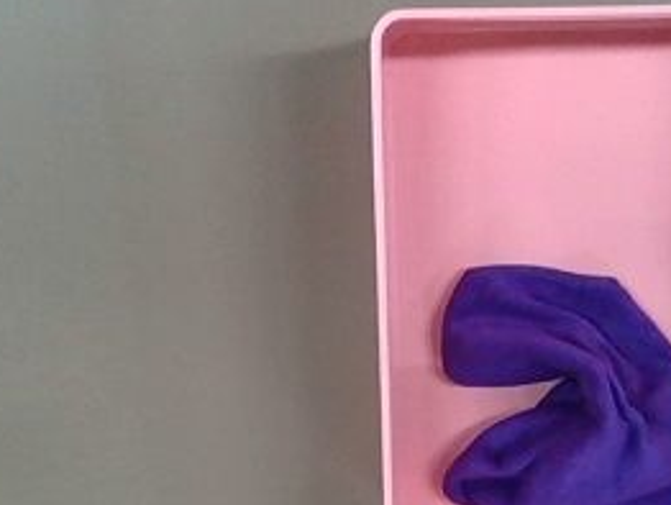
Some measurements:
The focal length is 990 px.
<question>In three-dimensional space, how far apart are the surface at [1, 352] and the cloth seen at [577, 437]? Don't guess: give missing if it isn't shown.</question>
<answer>34.1 cm</answer>
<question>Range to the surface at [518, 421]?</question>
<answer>57.4 cm</answer>
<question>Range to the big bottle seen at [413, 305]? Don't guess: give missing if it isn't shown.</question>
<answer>missing</answer>
